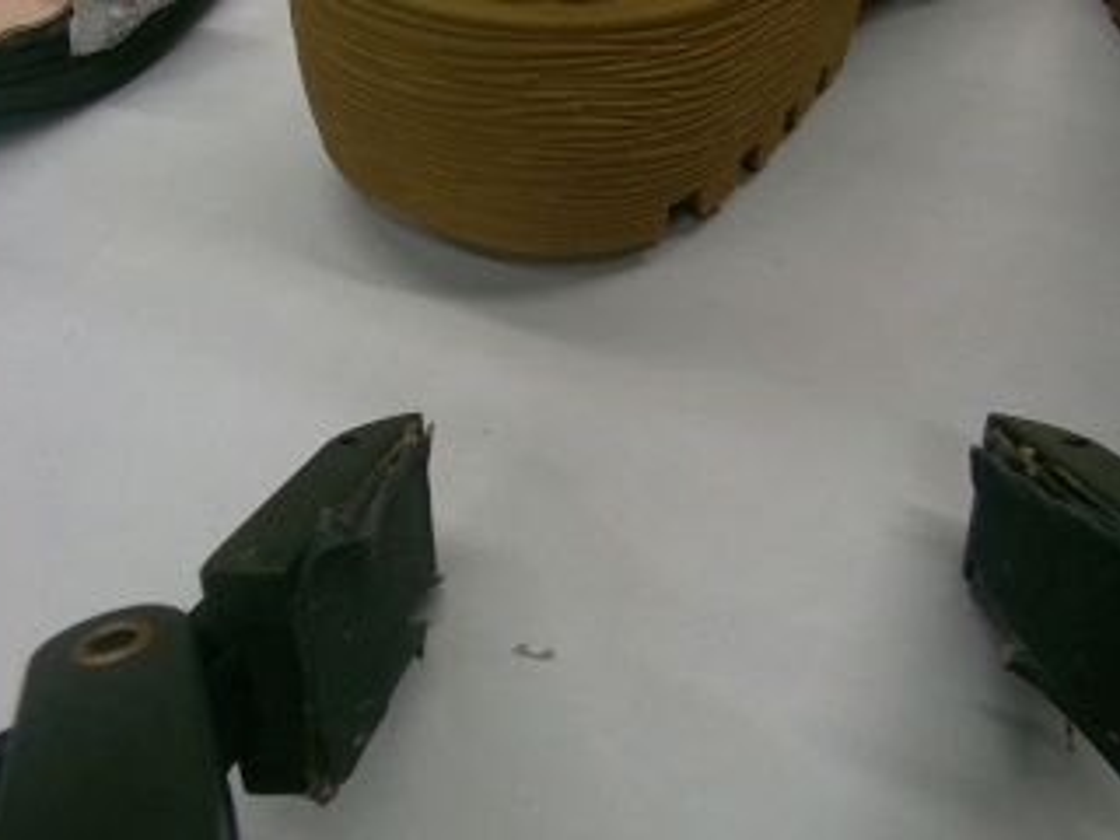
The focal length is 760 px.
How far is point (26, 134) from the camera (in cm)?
16.3
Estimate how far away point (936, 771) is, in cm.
9.1
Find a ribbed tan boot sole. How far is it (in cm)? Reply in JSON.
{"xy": [530, 120], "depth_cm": 11.4}
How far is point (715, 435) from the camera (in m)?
0.119
